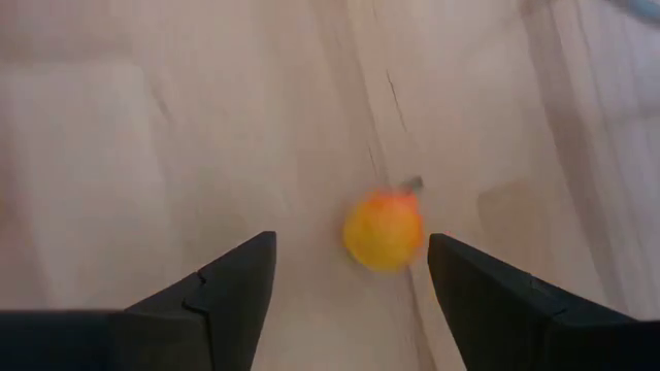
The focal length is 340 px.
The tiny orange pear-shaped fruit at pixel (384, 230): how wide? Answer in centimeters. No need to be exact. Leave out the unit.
3
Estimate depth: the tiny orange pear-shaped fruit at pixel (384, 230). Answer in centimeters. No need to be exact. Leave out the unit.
12
